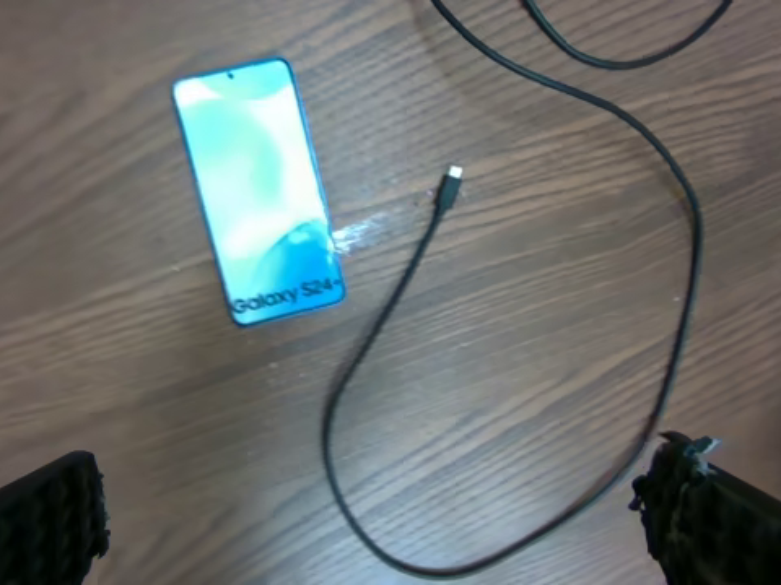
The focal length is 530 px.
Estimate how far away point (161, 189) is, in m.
0.332
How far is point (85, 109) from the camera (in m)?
0.323
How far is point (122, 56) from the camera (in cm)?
32.3
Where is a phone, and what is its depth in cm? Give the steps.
Location: (239, 111)
Opposite edges: (229, 68), (291, 314)
Apparent span = √((291 - 229)² + (314 - 68)²) = 254 px
True span ≈ 15.6 cm
Distance from the camera = focal length · true span / apparent span = 530 · 15.6 / 254 = 32.6 cm
